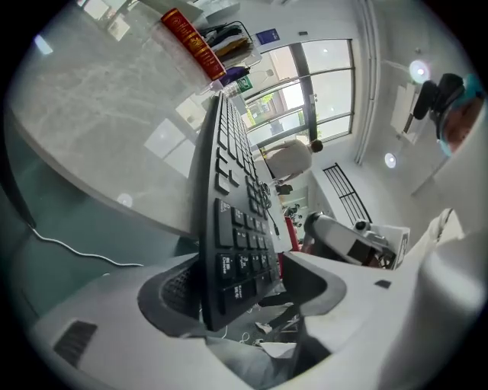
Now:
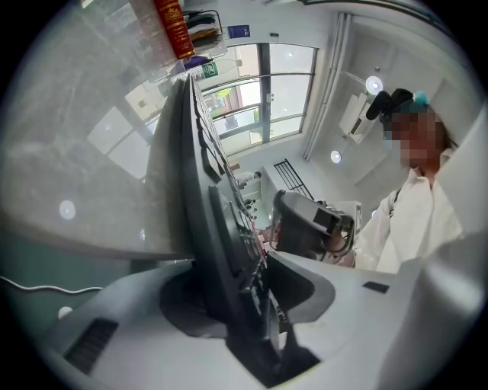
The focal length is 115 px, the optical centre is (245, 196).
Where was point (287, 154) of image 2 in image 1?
[337, 157]
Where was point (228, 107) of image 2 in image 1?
[273, 112]
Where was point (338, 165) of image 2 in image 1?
[393, 170]
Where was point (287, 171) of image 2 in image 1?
[337, 177]
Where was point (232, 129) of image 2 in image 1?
[278, 134]
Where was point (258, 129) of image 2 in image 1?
[304, 131]
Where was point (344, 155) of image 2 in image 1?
[399, 158]
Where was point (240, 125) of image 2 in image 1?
[286, 129]
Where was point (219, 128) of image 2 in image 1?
[263, 134]
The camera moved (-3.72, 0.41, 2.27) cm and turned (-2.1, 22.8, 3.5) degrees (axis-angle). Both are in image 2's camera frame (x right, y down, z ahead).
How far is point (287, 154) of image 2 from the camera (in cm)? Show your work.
Same point in image 1: (337, 157)
Lens distortion: too large to triangulate
Depth: about 536.6 cm
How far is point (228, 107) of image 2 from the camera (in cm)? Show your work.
Same point in image 1: (273, 112)
Lens distortion: too large to triangulate
Depth: about 294.5 cm
